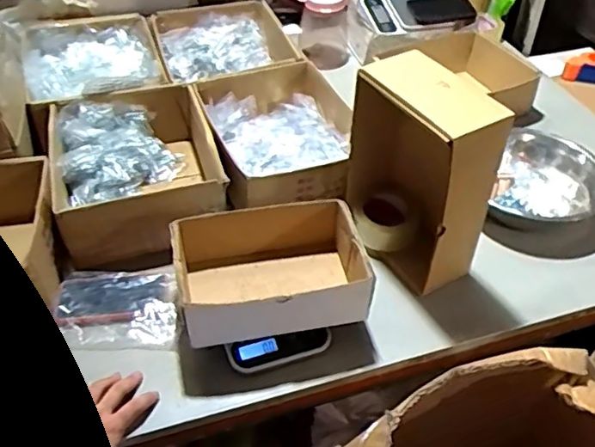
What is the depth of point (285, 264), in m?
0.81
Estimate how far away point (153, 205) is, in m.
1.00
